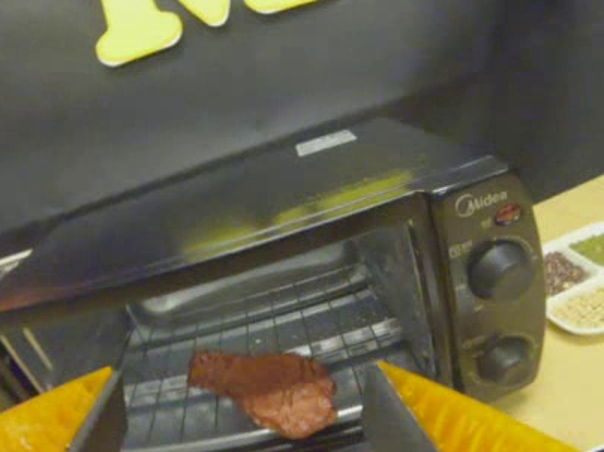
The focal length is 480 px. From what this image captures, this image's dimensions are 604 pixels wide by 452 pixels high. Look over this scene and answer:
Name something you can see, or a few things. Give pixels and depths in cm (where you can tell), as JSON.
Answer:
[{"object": "black toaster oven", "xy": [309, 204], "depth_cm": 26.2}, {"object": "wire rack", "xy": [293, 315]}]

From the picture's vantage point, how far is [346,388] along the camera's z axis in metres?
0.324

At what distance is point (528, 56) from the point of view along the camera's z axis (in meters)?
0.649

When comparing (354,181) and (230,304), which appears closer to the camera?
(354,181)

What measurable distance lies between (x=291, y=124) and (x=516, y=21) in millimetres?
406

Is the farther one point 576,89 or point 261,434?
point 576,89

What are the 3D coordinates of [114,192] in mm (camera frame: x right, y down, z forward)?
(-252, -50, 616)

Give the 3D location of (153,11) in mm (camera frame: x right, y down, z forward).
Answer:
(-190, -323, 553)

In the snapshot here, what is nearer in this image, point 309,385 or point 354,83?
point 309,385

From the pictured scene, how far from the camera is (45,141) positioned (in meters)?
0.580

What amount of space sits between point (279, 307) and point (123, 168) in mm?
317

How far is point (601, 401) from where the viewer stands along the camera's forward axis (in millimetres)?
267

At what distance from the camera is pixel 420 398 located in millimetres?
127

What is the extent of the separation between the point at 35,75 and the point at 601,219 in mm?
759

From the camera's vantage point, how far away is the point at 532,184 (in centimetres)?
71.6

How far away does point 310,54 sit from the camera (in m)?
0.601

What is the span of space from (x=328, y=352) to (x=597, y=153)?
660 mm

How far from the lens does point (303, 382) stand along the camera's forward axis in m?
0.305
